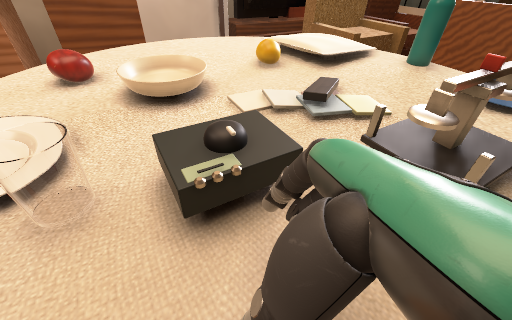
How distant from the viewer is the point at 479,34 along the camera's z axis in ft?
3.922

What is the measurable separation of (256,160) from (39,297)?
0.243 metres

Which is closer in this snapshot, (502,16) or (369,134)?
(369,134)

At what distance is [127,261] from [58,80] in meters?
0.623

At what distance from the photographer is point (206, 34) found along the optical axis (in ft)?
6.359

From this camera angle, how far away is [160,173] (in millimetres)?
368

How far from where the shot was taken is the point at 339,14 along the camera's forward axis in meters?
2.150

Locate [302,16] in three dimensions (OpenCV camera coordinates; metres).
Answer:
(0.511, -1.577, 2.742)

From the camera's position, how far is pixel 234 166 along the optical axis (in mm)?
267

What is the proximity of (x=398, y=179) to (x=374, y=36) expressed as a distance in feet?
7.444

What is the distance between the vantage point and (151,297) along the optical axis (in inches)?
9.10

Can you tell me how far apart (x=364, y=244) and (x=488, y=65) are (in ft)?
1.248

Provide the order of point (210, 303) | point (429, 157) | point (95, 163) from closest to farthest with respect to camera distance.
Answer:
point (210, 303) → point (429, 157) → point (95, 163)

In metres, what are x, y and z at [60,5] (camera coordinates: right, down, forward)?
(-0.913, -0.721, 1.165)

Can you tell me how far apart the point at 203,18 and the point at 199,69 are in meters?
1.505

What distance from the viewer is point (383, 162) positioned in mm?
98

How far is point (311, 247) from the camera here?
9.3 cm

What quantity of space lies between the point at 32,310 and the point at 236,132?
0.831 feet

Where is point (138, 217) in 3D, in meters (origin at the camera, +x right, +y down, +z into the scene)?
(-0.143, 0.070, 0.304)

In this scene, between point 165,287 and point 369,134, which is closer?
point 165,287

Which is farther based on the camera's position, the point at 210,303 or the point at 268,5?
the point at 268,5

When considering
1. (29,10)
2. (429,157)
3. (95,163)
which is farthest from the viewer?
(29,10)

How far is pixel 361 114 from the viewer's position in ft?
1.679
